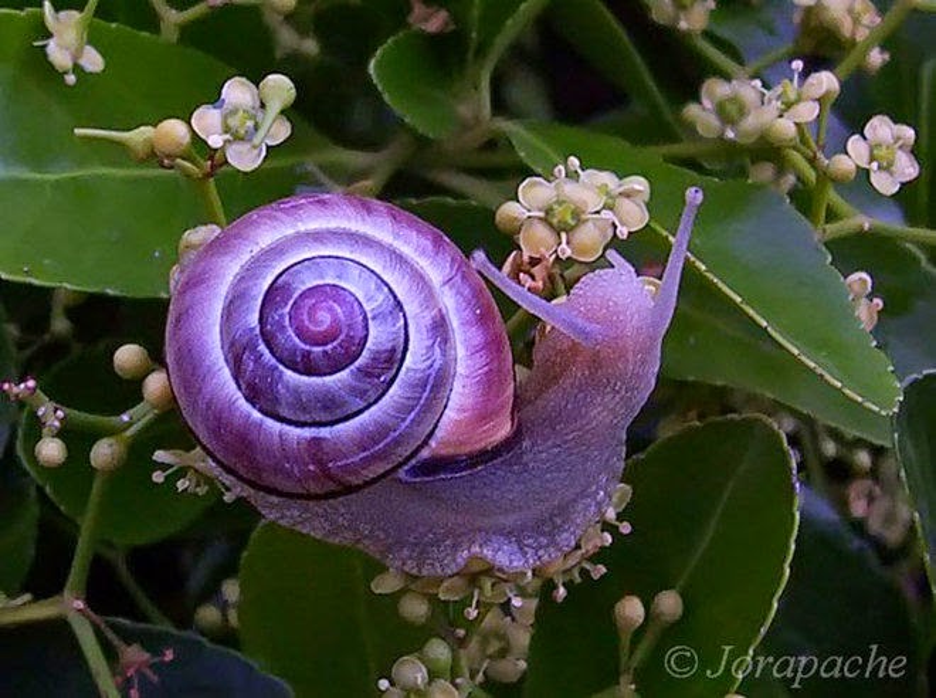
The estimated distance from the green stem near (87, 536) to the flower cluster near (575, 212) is 3.8cm.
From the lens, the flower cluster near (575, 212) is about 13.6cm away.
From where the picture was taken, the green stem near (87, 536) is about 14.5cm away.
